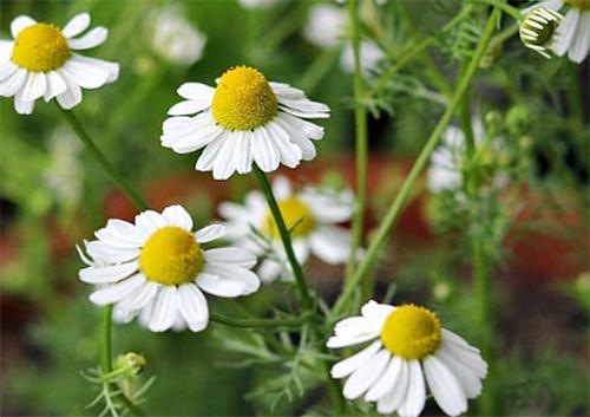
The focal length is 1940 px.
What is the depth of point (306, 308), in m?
0.26
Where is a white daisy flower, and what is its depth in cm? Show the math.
Pixel: (164, 269)
Edge pixels: (82, 258), (256, 277)
Span in pixels = sqrt((256 - 82)^2 + (277 - 258)^2) = 175 px
Actual span ≈ 2.2 cm
Depth = focal length * actual span / span in pixels = 1940 * 2.2 / 175 = 24.4 cm
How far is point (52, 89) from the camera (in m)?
0.26
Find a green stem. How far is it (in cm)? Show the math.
Pixel: (415, 170)
Edge pixels: (338, 314), (498, 12)
Span in pixels = sqrt((498 - 338)^2 + (314 - 12)^2) = 342 px
Actual span ≈ 4.7 cm
Depth = focal length * actual span / span in pixels = 1940 * 4.7 / 342 = 26.7 cm
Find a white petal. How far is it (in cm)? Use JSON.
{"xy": [107, 273], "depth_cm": 23.8}
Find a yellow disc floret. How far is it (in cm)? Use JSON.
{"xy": [243, 99], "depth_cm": 24.3}
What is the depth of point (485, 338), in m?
0.31
